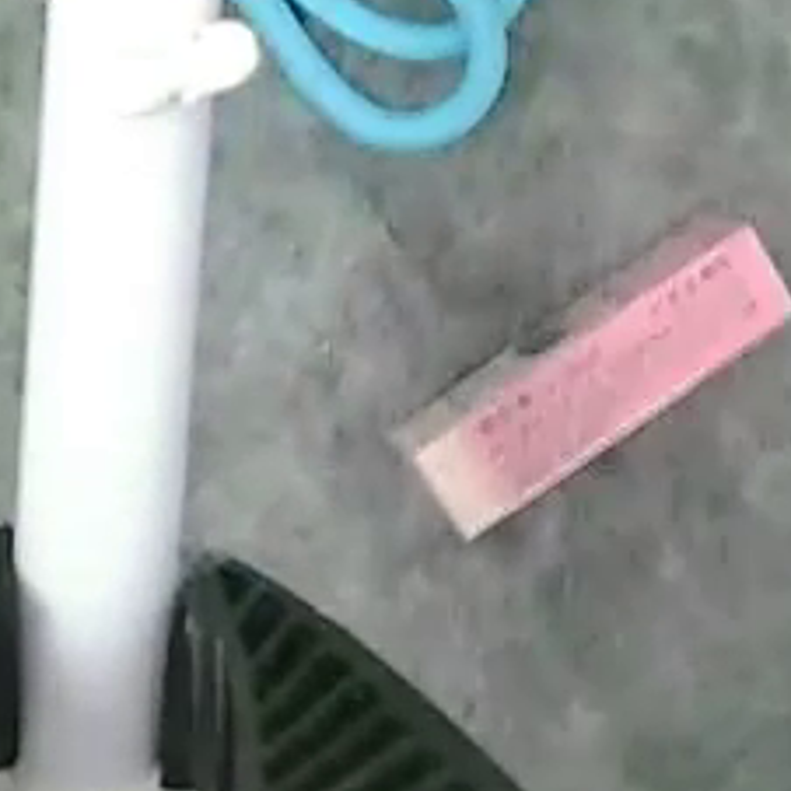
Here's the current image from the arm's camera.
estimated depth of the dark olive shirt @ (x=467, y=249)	Not in this picture.
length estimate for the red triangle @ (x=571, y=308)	No red triangle in this image.
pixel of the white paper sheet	Not in frame.
